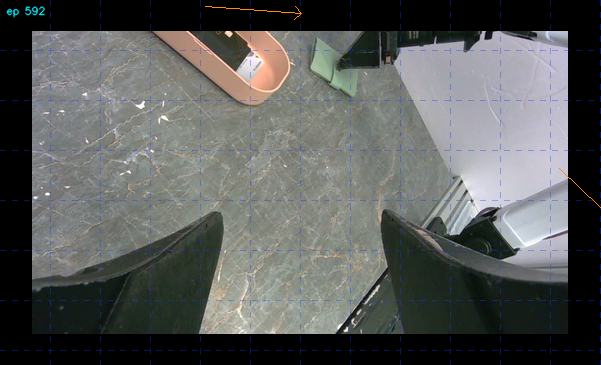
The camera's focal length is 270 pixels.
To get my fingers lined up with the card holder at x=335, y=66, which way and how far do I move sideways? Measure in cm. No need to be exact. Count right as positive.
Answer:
6
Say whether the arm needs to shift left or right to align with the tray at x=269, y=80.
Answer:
left
